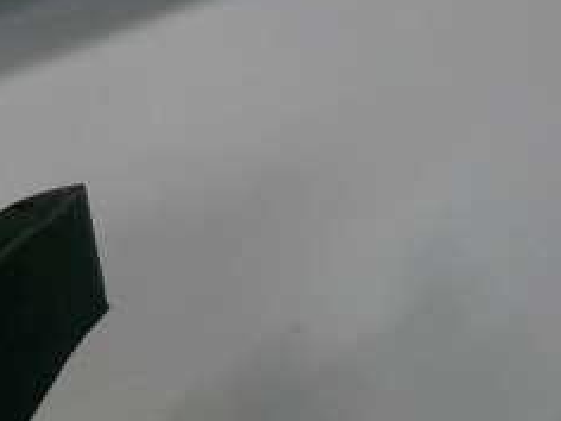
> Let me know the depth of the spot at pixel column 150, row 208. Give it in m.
0.169 metres
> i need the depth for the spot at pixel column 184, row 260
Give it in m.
0.157 metres
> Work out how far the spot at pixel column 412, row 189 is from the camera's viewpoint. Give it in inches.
6.9 inches
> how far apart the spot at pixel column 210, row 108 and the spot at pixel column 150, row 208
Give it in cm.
5.0 centimetres
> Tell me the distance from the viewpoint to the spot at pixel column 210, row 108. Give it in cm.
19.8 centimetres
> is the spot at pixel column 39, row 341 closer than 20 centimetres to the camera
yes
